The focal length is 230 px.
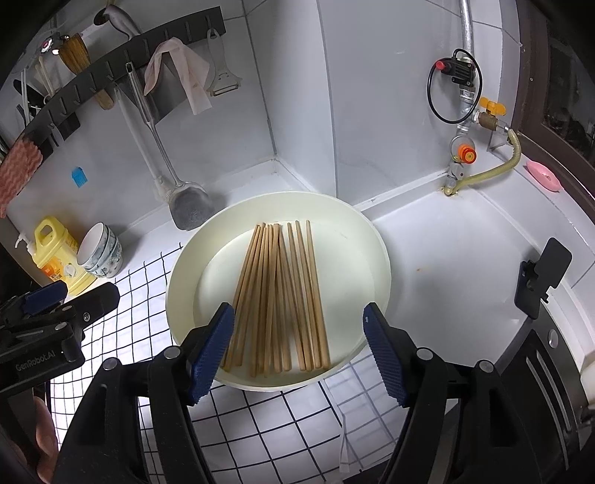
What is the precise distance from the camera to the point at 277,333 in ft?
0.89

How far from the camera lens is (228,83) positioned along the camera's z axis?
31.9 cm

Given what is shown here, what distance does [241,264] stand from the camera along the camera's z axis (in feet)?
1.14

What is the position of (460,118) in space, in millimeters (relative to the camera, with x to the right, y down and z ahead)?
(278, -232, 266)

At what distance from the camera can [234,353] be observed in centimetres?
26.0

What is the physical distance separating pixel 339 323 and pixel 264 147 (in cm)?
43.0

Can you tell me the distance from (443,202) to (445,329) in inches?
11.04

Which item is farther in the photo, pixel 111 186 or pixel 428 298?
pixel 111 186

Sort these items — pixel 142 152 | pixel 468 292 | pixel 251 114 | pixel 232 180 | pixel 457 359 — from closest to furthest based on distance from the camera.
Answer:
pixel 457 359
pixel 468 292
pixel 142 152
pixel 251 114
pixel 232 180

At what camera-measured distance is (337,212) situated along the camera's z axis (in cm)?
33.7

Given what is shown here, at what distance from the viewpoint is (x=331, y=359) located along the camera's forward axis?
9.54 inches

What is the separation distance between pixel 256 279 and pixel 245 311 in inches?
2.07

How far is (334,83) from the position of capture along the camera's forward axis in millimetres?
209

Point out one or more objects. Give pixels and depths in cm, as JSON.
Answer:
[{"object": "worktop", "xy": [446, 261], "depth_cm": 32.4}]

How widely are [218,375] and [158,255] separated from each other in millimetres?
306

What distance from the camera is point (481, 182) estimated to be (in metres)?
0.35

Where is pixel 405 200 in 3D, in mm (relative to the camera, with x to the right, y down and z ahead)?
(206, -104, 402)

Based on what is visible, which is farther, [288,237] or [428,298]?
[288,237]
